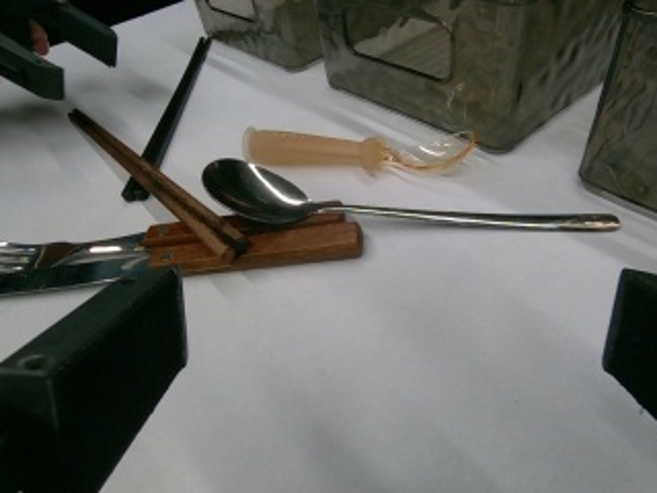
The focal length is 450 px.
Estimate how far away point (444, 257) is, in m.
0.19
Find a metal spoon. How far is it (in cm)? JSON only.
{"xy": [251, 190], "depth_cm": 20.1}
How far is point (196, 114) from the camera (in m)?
0.32
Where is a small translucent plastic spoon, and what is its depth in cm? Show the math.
Location: (272, 146)
Endpoints: (243, 148), (466, 152)
Size in the image = √((466 − 243)² + (152 − 148)²) = 223 px
Real size ≈ 12.3 cm
Depth = focal length × real size ÷ size in the image = 450 × 12.3 ÷ 223 = 24.8 cm
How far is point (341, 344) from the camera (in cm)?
16.9
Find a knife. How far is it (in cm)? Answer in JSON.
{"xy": [323, 239], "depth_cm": 19.6}
